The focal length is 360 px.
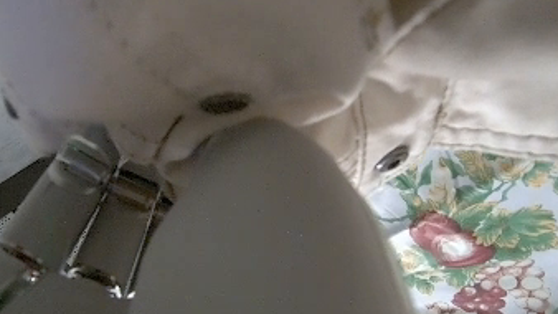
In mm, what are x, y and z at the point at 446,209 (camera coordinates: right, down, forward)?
(176, 56, 442)

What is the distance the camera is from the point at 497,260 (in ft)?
1.537

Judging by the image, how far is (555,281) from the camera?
470 millimetres

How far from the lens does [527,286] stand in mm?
482

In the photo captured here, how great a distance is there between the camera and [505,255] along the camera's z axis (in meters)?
0.462

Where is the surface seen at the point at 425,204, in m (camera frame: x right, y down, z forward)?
(0.160, 0.053, 0.456)

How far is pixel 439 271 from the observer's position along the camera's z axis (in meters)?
0.496

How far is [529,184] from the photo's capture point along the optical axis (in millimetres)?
397

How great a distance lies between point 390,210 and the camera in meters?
0.484

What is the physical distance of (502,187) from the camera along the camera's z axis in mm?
406

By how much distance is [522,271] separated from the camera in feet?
1.556

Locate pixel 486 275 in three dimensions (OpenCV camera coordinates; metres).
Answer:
(0.241, 0.135, 0.488)
